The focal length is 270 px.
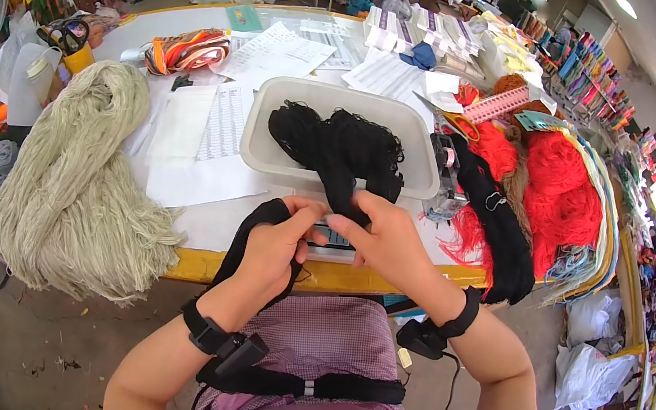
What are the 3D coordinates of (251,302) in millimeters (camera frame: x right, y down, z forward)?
(-81, 104, 267)

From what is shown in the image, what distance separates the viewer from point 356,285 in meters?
0.383

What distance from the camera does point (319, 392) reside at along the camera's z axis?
385 mm

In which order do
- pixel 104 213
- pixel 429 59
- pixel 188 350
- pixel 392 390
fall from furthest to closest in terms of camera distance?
pixel 429 59
pixel 392 390
pixel 104 213
pixel 188 350

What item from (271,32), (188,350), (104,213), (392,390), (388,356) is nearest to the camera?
(188,350)

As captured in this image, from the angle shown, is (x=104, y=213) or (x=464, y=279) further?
(x=464, y=279)

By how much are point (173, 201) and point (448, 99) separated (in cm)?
71.3

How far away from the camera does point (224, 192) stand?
1.326ft

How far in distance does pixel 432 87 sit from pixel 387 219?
1.765 ft

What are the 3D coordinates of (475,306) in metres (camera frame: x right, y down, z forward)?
(0.168, 0.111, 0.257)

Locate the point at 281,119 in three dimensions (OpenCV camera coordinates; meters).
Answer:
(-0.074, -0.139, 0.419)

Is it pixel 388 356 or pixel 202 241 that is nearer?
pixel 202 241

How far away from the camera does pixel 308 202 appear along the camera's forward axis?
329 millimetres

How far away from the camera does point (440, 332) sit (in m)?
0.267

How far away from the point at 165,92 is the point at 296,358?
64.6 cm

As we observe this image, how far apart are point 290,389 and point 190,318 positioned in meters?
0.243

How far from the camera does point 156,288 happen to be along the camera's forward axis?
80.3 centimetres

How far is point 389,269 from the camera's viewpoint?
26.8 centimetres

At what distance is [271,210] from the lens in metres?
0.310

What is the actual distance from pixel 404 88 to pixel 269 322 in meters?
0.655

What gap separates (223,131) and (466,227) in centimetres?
49.1

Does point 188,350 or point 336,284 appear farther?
point 336,284

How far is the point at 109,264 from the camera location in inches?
11.36
